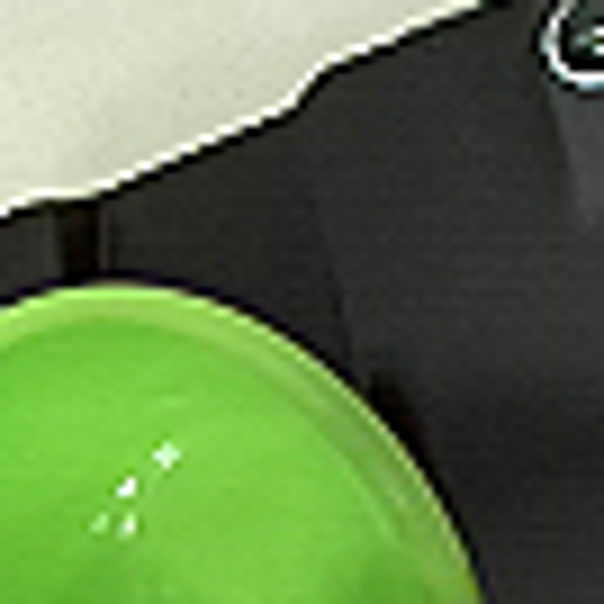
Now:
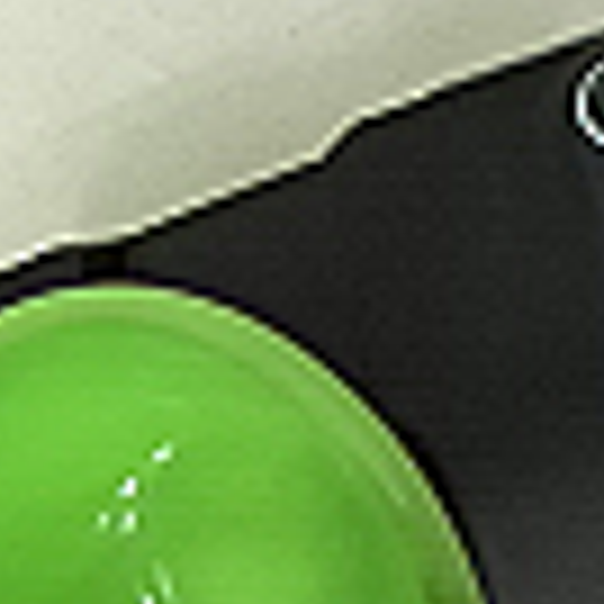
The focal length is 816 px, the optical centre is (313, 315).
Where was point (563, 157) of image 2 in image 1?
[532, 97]
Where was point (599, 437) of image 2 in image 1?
[568, 375]
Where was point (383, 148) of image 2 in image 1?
[354, 95]
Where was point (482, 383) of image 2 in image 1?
[453, 326]
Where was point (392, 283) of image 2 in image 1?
[363, 230]
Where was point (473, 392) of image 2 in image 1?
[444, 335]
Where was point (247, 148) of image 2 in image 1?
[223, 102]
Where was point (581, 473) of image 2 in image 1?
[551, 411]
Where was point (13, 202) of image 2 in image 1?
out of view
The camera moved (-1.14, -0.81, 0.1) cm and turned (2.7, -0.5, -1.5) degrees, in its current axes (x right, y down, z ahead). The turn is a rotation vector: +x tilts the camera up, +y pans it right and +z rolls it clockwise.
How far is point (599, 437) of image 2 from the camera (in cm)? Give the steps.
Match in image 1: (568, 375)
Lens distortion: small
Without the rotation = (568, 375) rotated by (-2.7, 0.5, 1.5) degrees = (575, 421)
Parallax in x = 575 - 599 = -24 px
Pixels from centre = 575 - 313 = 262 px
Depth = (focal length * move right - pixels from centre * move ahead) / parallax = (816 * (-1.14) - 262 * 0.1) / (-24) = (-930.24 - 26.2) / (-24) = -956.44 / (-24) = 39.9 cm
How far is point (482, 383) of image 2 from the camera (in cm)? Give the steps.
Match in image 1: (453, 326)
Lens distortion: small
Without the rotation = (453, 326) rotated by (-2.7, 0.5, 1.5) degrees = (460, 368)
Parallax in x = 460 - 482 = -22 px
Pixels from centre = 460 - 313 = 147 px
Depth = (focal length * move right - pixels from centre * move ahead) / parallax = (816 * (-1.14) - 147 * 0.1) / (-22) = (-930.24 - 14.7) / (-22) = -944.94 / (-22) = 43.0 cm
